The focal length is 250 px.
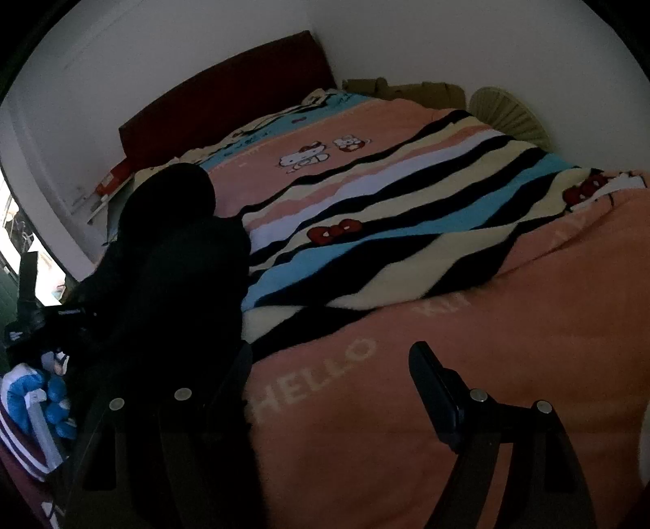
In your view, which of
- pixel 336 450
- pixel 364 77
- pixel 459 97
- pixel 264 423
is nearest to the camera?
pixel 336 450

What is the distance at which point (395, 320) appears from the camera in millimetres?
203

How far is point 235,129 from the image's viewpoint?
131.3 cm

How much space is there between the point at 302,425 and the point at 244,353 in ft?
0.269

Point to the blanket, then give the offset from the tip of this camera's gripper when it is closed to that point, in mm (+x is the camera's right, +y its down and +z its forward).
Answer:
(406,407), offset (49, 49, 15)

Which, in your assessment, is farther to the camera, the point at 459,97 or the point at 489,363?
the point at 459,97

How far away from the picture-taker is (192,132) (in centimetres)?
123.4

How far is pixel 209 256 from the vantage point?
303 millimetres

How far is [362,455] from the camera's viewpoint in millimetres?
129

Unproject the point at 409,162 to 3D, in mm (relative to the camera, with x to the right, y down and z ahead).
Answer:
(144, -210, 409)

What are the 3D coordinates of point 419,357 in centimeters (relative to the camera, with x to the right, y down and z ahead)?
(3.9, 3.5, 10.2)

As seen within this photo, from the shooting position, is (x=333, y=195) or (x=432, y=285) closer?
(x=432, y=285)

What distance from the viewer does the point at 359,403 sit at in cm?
15.4

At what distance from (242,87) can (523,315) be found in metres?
1.734

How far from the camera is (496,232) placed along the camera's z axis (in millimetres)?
210

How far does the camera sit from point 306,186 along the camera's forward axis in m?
0.489

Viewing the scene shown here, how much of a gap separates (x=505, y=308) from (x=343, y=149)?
563mm

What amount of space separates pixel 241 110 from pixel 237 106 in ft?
0.156
